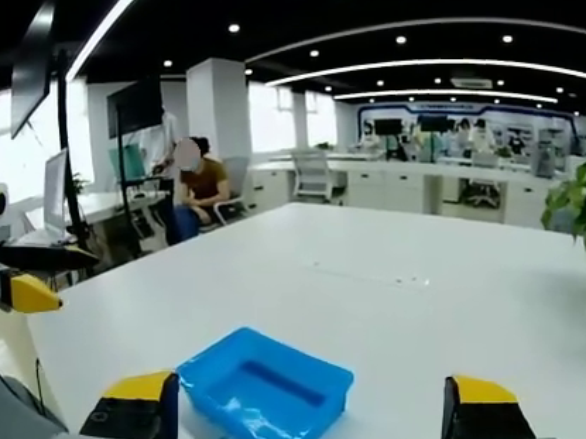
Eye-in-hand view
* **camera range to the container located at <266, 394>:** 31.0 centimetres
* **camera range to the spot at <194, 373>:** 30.3 centimetres
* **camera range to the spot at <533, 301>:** 41.3 centimetres
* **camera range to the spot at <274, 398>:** 30.3 centimetres
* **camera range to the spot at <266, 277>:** 63.7 centimetres
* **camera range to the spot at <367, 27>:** 304.0 centimetres
